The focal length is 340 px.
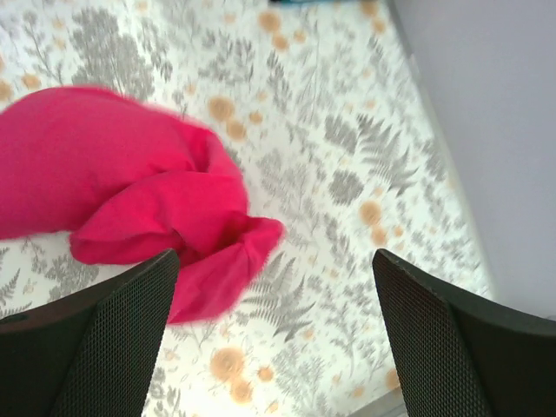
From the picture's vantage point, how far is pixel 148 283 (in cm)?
11.4

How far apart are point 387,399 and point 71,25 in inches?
27.81

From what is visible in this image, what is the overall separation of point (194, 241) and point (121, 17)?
1.193 ft

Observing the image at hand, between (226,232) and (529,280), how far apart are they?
0.516 m

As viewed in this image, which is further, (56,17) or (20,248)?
(56,17)

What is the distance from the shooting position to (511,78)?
505 mm

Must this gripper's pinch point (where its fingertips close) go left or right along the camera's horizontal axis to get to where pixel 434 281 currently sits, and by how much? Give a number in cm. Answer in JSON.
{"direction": "right", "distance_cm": 4.9}

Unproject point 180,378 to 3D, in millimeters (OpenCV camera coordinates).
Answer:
(-127, 216, 440)

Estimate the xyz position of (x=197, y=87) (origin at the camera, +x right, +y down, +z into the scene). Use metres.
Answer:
(-0.121, -0.187, 0.510)

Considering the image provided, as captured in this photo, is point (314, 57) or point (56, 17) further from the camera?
point (314, 57)

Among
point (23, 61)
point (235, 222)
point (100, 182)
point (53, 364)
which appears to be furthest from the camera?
point (23, 61)

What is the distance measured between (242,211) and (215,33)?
310 mm

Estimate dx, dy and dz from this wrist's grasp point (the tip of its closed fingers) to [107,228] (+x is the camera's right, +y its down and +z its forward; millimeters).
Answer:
(-170, -3, 191)

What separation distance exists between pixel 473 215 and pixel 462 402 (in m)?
0.625

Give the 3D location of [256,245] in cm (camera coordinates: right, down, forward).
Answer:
(-2.5, 3.9, 40.0)

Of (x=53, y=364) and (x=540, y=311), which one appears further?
(x=540, y=311)

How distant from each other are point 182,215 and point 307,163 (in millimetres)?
247

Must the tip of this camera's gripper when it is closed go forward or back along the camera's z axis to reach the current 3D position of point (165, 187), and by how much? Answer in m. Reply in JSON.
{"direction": "forward", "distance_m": 0.196}

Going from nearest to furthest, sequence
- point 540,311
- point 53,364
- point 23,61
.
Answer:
point 53,364 → point 23,61 → point 540,311

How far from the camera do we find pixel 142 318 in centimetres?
11.0

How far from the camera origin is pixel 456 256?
59.2 centimetres

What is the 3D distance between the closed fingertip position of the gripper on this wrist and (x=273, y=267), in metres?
0.354

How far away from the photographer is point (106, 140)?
33.9cm

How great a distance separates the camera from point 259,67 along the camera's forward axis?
1.784 ft

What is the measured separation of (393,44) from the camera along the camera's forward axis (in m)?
0.630

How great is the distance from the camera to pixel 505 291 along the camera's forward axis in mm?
610

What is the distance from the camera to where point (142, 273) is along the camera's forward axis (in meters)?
0.112
